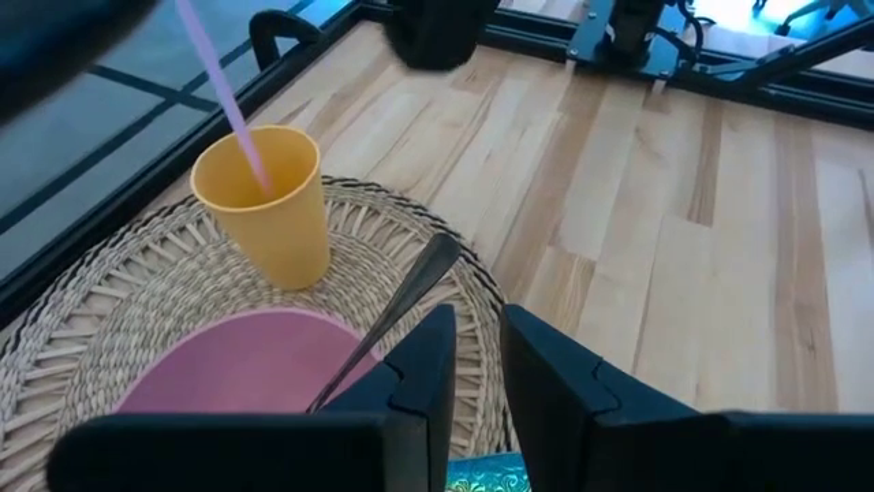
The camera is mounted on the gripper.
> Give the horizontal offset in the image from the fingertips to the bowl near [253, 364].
5.0 inches to the left, approximately.
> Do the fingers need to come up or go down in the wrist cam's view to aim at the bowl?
That's a move down.
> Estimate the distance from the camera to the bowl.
Its depth is about 10.9 inches.
